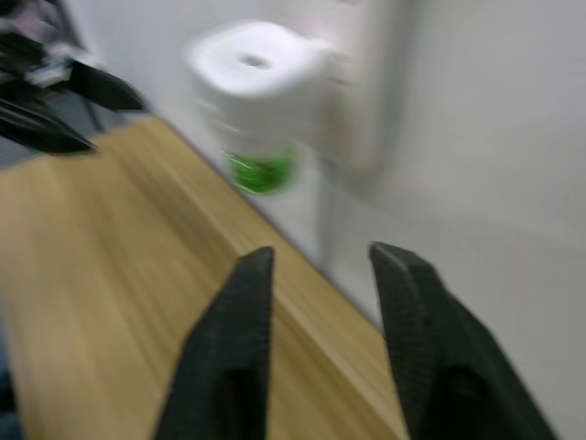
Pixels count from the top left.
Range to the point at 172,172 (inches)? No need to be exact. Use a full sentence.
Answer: The estimated depth of the point at 172,172 from the camera is 21in.
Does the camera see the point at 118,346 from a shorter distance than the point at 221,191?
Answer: Yes.
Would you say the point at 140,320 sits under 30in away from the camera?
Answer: Yes.
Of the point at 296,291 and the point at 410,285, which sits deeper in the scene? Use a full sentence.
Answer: Between the point at 296,291 and the point at 410,285, the more distant from the lens is the point at 296,291.
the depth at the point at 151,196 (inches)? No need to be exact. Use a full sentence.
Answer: The z-distance from the camera to the point at 151,196 is 19in.
